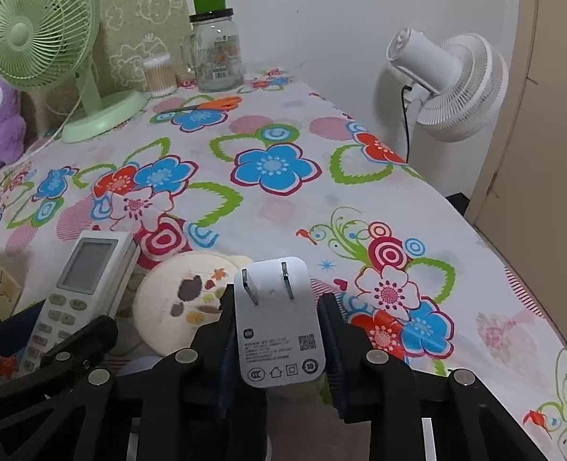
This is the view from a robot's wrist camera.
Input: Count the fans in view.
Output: two fans
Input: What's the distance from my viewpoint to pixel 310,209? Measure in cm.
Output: 22.1
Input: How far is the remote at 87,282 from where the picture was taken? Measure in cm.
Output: 13.5
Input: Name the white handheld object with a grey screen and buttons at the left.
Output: a remote control
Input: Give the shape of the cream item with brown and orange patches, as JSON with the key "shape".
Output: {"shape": "round"}
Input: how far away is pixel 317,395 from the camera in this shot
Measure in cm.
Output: 12.7
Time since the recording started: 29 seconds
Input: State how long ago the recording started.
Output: The recording started 29 seconds ago.
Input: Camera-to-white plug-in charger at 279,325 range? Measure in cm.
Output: 9.3
